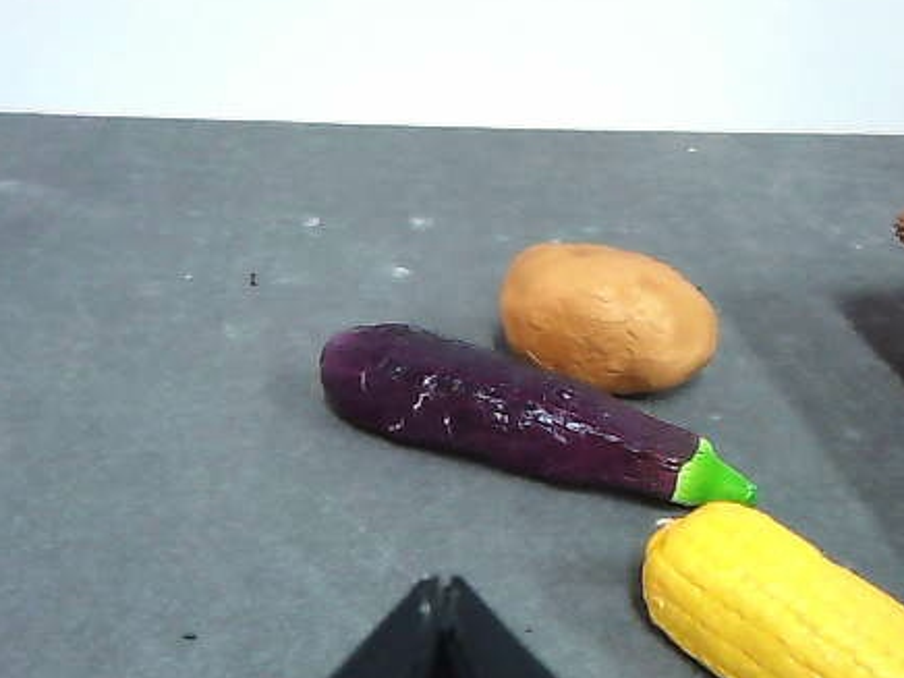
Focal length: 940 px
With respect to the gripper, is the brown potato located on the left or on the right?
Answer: Right.
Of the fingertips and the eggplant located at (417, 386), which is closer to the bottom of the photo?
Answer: The fingertips.
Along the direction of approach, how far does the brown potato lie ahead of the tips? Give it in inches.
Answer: Roughly 9.8 inches.
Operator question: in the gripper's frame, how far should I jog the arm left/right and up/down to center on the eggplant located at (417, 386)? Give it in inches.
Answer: 0.3 inches to the left, then 1.5 inches down.
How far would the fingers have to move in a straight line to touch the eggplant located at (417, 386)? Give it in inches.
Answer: Roughly 8.6 inches.
